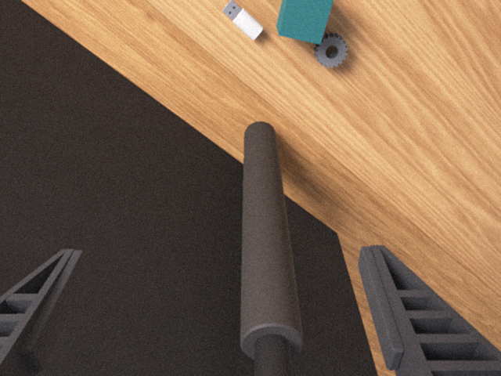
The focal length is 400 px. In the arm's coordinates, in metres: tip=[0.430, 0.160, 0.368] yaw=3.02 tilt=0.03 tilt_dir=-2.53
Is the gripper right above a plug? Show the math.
Plug: at (243, 19)
Where the gripper would land: (240, 17)
Gap right in the image ≈ 0.002 m
Gap up in the image ≈ -0.002 m
Image right, in the arm's axes = (cos(yaw), sin(yaw)) = (cos(3.02), sin(3.02)) = (-0.993, 0.121)
Image up, in the arm's axes = (-sin(yaw), cos(yaw)) = (-0.121, -0.993)
Move = gap right * image right + gap up * image up = 0.002 * (-0.993, 0.121) + (-0.002) * (-0.121, -0.993) = (-0.002, 0.002) m
New position = tip + move = (0.430, 0.160) + (-0.002, 0.002) = (0.428, 0.162) m
Distance to move = sqrt((-0.002)^2 + 0.002^2) = 0.003 m
Lined up (within 0.02 m)? 0.003 < 0.02, so yes
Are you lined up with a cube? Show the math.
Cube: at (304, 19)
Where the gripper would land: (240, 17)
Gap right in the image ≈ 0.049 m
Gap up in the image ≈ 0.001 m
Image right, in the arm's axes = (cos(yaw), sin(yaw)) = (cos(3.02), sin(3.02)) = (-0.993, 0.121)
Image up, in the arm's axes = (-sin(yaw), cos(yaw)) = (-0.121, -0.993)
Move = gap right * image right + gap up * image up = 0.049 * (-0.993, 0.121) + 0.001 * (-0.121, -0.993) = (-0.049, 0.005) m
New position = tip + move = (0.430, 0.160) + (-0.049, 0.005) = (0.381, 0.165) m
Distance to move = sqrt((-0.049)^2 + 0.005^2) = 0.049 m
Lined up (within 0.02 m)? 0.049 >= 0.02, so no
